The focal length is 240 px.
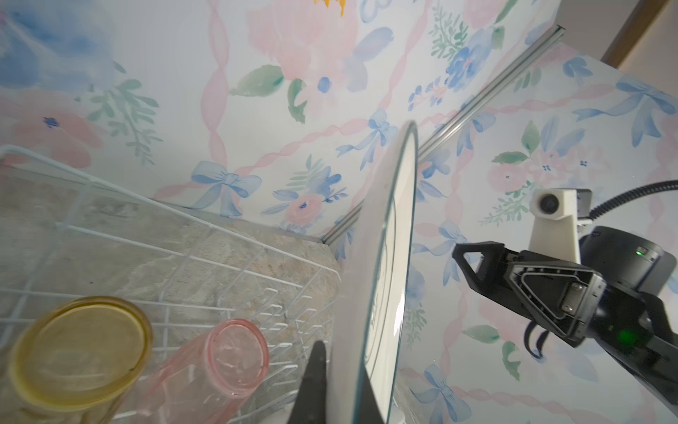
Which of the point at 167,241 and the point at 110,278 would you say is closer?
the point at 110,278

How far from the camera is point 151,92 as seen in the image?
0.310 meters

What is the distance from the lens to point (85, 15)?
0.237 meters

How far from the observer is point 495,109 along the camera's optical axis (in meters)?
0.757

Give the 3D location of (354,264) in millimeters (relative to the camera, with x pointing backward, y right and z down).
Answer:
(-73, 6, 13)

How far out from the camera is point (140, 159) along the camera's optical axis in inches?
14.18

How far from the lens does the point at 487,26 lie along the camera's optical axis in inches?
22.84

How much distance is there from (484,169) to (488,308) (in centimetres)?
39.0

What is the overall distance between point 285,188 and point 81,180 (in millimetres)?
356

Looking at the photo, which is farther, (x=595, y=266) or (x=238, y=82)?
(x=238, y=82)

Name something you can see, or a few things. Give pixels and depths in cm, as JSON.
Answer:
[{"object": "yellow tumbler", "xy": [78, 352], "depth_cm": 13.8}]

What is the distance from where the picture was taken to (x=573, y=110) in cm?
66.3

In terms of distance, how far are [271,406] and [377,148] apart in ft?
1.992

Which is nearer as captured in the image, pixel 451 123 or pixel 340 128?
pixel 340 128

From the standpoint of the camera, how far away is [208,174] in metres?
0.446

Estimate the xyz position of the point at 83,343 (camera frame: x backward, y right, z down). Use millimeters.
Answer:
(-142, -150, 70)

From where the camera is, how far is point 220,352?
203 mm

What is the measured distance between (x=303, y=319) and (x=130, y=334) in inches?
14.58
